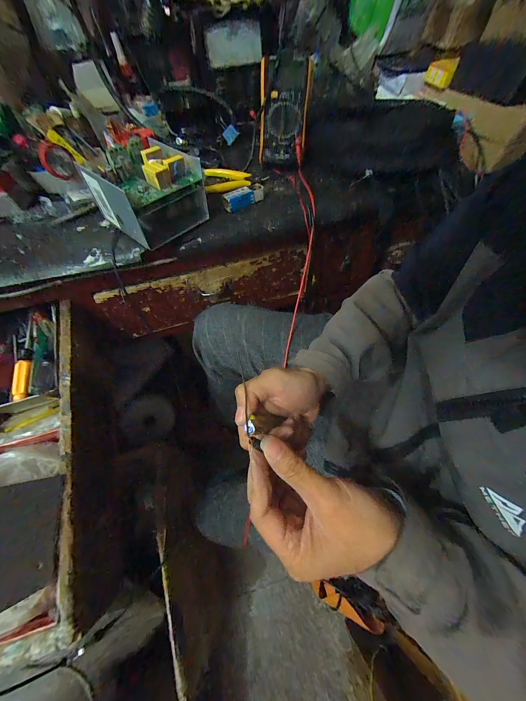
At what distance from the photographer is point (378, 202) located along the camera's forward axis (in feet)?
1.44

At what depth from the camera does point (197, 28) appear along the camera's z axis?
54.7 cm

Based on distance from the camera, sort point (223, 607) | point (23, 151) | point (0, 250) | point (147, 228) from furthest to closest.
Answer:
1. point (223, 607)
2. point (23, 151)
3. point (0, 250)
4. point (147, 228)

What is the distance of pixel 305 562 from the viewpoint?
15.6 cm

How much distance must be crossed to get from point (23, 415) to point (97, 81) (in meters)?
0.73

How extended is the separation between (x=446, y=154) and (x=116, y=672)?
1.05 m

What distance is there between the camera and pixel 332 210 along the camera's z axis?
0.44 meters

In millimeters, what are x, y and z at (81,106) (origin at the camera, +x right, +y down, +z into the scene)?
(-383, -516, 491)

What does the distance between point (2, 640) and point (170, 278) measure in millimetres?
469

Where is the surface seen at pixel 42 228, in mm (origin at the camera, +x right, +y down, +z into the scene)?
(-344, -190, 364)

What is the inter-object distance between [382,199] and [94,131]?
2.143ft

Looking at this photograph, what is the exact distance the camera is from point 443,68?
0.41 meters

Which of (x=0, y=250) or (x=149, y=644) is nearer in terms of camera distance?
(x=0, y=250)

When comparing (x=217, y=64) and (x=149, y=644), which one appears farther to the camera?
(x=217, y=64)

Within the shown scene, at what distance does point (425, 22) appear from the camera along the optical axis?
17.17 inches

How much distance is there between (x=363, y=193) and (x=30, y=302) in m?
0.59

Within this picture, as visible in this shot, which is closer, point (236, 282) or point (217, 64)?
point (236, 282)

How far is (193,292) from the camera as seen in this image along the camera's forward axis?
43.1cm

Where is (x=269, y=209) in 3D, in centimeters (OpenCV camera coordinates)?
(1.0, -23.0, 38.1)

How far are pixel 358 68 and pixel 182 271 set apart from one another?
52.6cm

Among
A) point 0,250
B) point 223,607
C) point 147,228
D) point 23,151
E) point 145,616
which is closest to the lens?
point 147,228

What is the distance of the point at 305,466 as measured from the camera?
0.579ft

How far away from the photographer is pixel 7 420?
35.5cm
